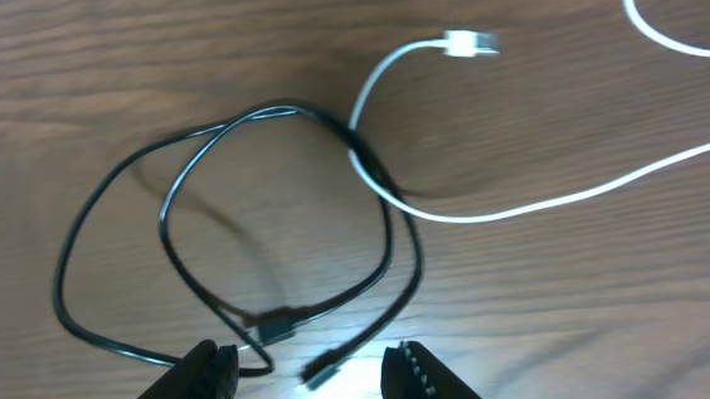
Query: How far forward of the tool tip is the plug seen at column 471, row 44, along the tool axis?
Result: Counting only the direction the gripper points, the plug seen at column 471, row 44 is ahead of the jaw tips by 18.9 centimetres.
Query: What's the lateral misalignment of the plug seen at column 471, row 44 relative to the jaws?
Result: Measured sideways from the fingers, the position of the plug seen at column 471, row 44 is 9.5 centimetres to the right.
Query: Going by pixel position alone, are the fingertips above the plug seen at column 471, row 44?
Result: No.
